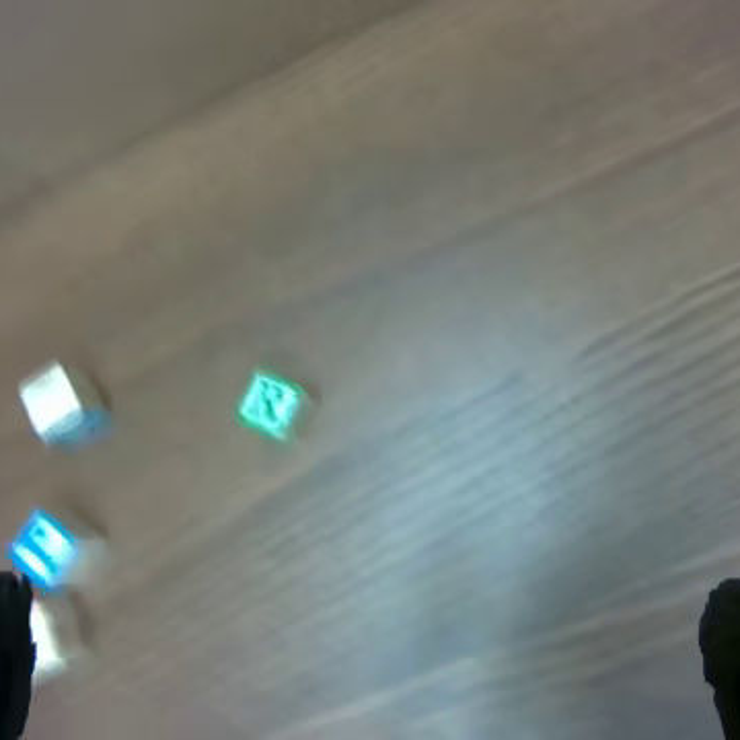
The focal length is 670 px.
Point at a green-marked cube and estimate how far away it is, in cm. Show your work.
Pixel: (272, 403)
Edge pixels: (261, 432), (288, 378)
Size in pixels = sqrt((288 - 261)**2 + (432 - 378)**2) = 60 px
Physical size ~ 3.0 cm
Distance from the camera = focal length * physical size / size in pixels = 670 * 3.0 / 60 = 33.5 cm
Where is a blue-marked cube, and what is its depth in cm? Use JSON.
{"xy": [42, 545], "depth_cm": 34.7}
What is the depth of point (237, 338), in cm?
39.1
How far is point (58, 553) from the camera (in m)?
0.344
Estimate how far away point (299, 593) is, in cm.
34.5
